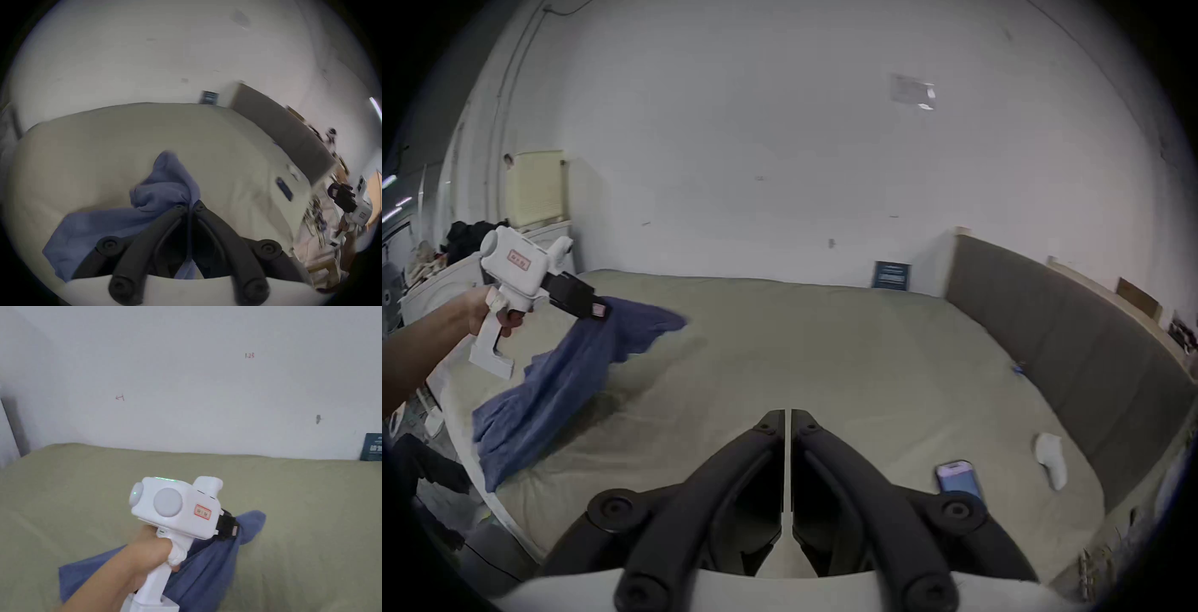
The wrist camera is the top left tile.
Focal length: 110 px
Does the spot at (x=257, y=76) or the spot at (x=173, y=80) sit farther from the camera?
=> spot at (x=257, y=76)
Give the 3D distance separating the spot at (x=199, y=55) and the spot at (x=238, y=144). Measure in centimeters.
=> 74.7
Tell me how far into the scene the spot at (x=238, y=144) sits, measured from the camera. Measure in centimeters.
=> 60.4
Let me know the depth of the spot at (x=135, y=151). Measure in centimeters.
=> 38.5
